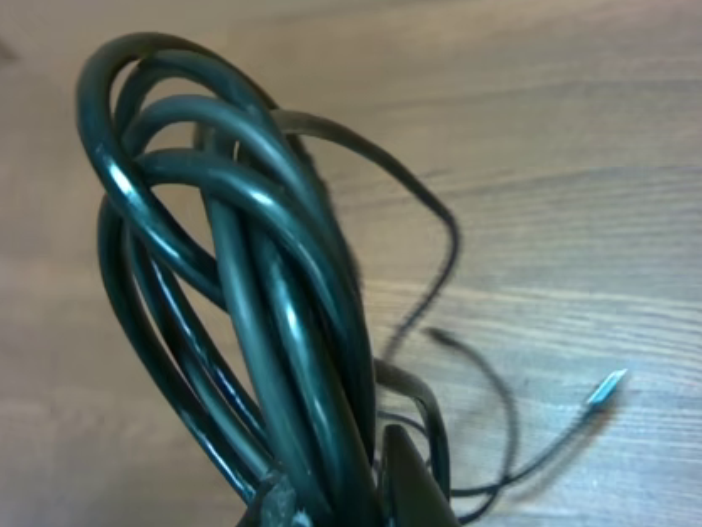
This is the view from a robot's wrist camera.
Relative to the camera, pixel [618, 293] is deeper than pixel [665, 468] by 0.059 metres.
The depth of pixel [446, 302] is 0.473 metres.
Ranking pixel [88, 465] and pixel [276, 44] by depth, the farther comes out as pixel [276, 44].
